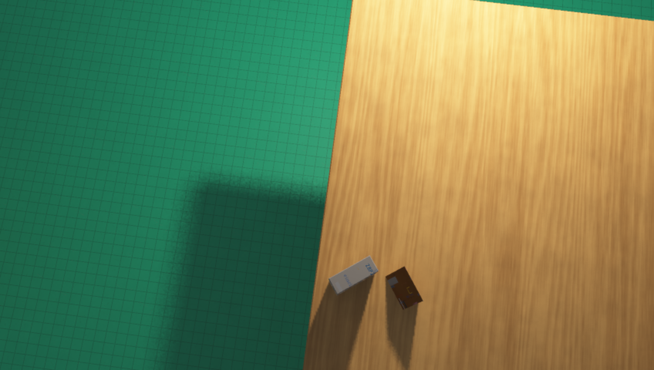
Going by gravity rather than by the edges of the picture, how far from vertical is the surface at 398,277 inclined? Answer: 30°
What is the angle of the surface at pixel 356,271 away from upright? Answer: 90°
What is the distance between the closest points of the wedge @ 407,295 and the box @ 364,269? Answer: 1.9 cm
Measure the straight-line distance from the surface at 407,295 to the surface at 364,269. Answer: 11.1 cm
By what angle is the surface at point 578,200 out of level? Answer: 0°
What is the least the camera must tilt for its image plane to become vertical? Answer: 78°
